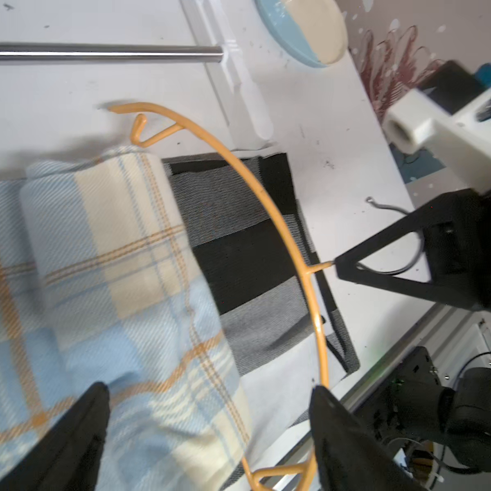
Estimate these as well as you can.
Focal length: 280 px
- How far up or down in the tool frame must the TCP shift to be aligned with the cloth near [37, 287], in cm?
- 3.9 cm down
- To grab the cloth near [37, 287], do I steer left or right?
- Left
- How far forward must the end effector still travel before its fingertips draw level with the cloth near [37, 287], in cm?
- Roughly 11.3 cm
